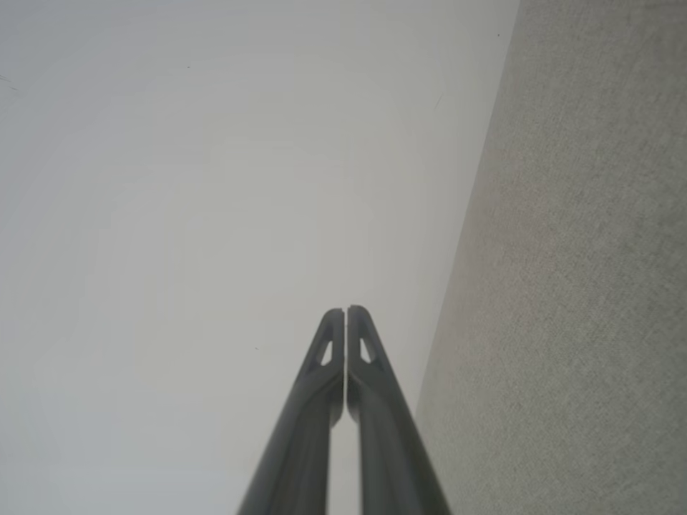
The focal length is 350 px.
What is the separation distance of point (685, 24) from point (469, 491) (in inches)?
14.90

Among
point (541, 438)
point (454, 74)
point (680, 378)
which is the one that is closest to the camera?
point (680, 378)

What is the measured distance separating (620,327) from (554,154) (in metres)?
0.115

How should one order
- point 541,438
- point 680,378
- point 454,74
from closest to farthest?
point 680,378 → point 541,438 → point 454,74

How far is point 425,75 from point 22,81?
0.555 m

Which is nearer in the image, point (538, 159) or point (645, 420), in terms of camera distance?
point (645, 420)

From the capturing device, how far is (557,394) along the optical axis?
0.214 metres

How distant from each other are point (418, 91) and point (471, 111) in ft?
0.282

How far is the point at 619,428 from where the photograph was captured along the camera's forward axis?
0.556 feet

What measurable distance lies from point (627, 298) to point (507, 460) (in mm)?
172

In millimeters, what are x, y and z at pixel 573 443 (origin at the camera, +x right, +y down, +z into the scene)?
(130, 105, 199)

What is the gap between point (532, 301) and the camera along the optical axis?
0.245 metres

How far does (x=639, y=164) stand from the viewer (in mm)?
162

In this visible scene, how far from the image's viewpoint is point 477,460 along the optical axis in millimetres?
327

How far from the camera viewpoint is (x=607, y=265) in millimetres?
180

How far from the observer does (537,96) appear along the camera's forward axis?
0.843 feet

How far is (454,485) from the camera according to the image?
15.20 inches

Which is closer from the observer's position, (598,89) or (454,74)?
(598,89)

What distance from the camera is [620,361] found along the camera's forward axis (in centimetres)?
16.9

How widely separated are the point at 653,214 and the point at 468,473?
0.990 feet

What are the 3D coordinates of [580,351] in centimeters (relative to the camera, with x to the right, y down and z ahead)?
(13.1, 5.2, 19.6)

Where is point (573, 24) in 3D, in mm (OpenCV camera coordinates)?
(143, -145, 216)

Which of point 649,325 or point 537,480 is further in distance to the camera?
point 537,480
